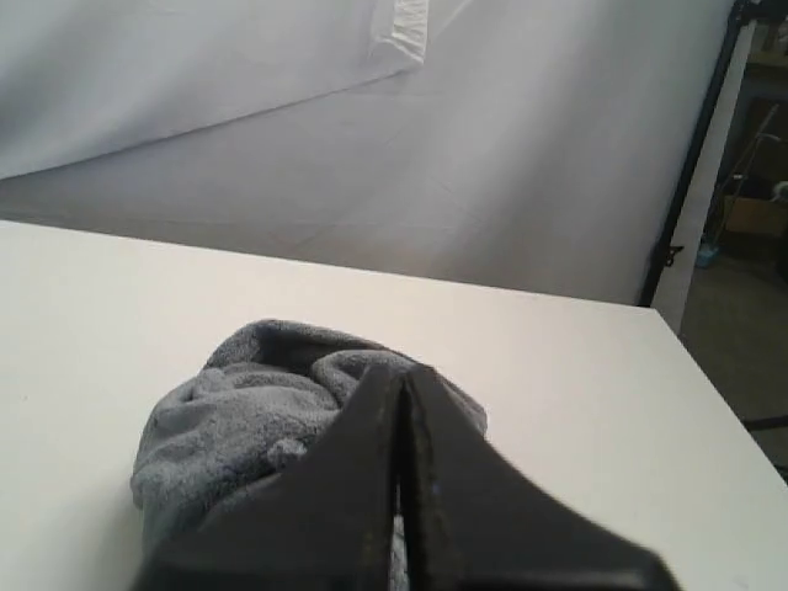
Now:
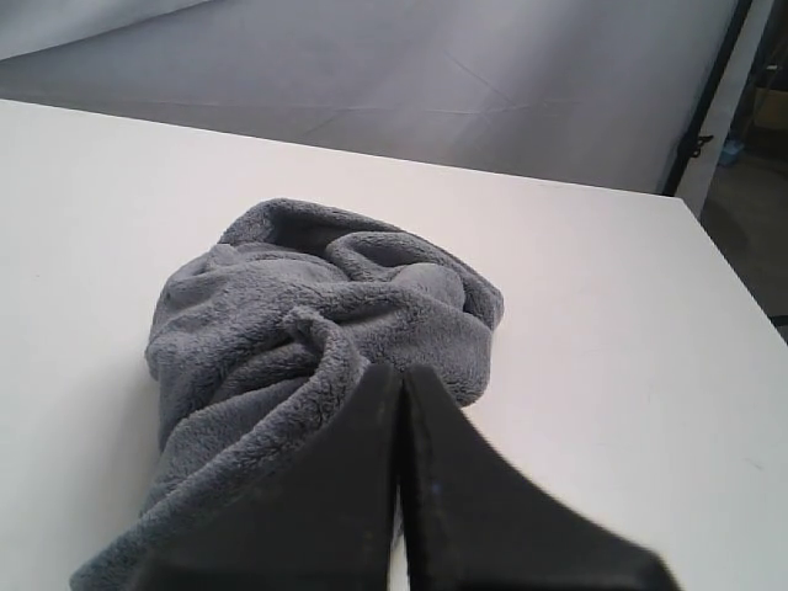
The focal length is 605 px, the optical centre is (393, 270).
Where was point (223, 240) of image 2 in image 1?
[211, 361]
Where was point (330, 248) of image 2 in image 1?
[316, 366]
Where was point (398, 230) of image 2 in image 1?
[382, 348]
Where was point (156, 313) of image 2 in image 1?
[143, 439]
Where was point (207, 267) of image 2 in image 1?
[195, 394]
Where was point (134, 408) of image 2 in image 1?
[113, 541]
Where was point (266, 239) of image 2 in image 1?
[253, 358]
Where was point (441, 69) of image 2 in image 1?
[423, 186]
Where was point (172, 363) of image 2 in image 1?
[158, 495]
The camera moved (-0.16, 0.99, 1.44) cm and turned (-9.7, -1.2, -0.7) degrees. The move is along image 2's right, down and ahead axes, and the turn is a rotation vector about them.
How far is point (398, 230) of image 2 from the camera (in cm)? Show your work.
Same point in image 1: (382, 348)
Lens distortion: small
Without the rotation = (382, 348) rotated by (9.7, 1.2, 0.7) degrees = (394, 245)
Shift in y = 245 − 230 = 15 px
Pixels from centre = 245 − 270 = -25 px
Depth = (focal length × move down − pixels from centre × move ahead) ÷ shift = (605 × 0.99 − (-25) × 1.44) ÷ 15 = (598.95 − (-36)) ÷ 15 = 634.95 ÷ 15 = 42.3 cm
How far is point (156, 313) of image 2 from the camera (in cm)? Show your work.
Same point in image 1: (143, 439)
Lens distortion: small
Without the rotation = (143, 439) rotated by (9.7, 1.2, 0.7) degrees = (164, 329)
Shift in y = 329 − 313 = 16 px
Pixels from centre = 329 − 270 = 59 px
Depth = (focal length × move down − pixels from centre × move ahead) ÷ shift = (605 × 0.99 − 59 × 1.44) ÷ 16 = (598.95 − 84.96) ÷ 16 = 513.99 ÷ 16 = 32.1 cm
